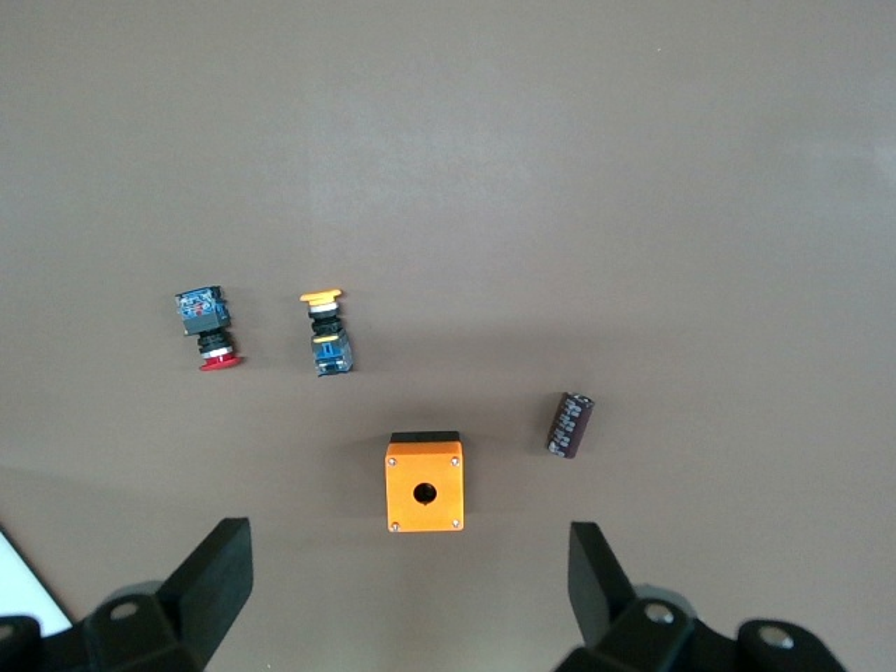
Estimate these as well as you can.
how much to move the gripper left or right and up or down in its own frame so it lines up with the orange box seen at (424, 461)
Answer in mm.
left by 11 / down by 95
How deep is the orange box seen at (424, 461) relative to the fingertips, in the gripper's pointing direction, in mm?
335
